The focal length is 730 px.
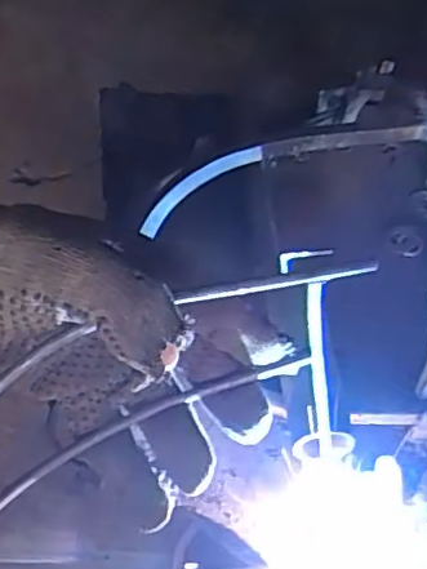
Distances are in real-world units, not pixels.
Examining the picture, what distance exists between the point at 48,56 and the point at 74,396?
1952 mm

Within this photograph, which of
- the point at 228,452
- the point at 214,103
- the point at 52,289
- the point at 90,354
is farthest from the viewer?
the point at 214,103

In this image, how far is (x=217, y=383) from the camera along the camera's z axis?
0.334m

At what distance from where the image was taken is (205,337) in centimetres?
32.9

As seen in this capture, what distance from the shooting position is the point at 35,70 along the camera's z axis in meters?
2.151

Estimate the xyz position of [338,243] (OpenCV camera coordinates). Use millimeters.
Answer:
(90, -30, 538)

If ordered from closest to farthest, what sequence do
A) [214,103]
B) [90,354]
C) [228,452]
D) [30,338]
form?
1. [30,338]
2. [90,354]
3. [228,452]
4. [214,103]

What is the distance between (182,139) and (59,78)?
1.645m

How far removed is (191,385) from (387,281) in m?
0.226

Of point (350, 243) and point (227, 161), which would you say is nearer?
point (227, 161)

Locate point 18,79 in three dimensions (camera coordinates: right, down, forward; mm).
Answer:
(-578, -608, 2177)

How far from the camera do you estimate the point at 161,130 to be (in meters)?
0.625

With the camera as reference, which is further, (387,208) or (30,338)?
(387,208)

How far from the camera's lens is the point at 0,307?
0.867 feet

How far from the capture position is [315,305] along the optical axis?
32.2cm

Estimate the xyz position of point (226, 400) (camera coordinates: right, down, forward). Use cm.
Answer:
(0.6, 5.3, 33.4)

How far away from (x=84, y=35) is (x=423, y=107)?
69.51 inches

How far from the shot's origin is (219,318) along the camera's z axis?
0.325 metres

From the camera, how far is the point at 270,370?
13.31 inches

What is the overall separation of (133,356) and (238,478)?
0.164 meters

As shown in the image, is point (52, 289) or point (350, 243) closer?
point (52, 289)

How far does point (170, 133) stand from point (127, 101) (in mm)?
46

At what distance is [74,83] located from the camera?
214.9 cm
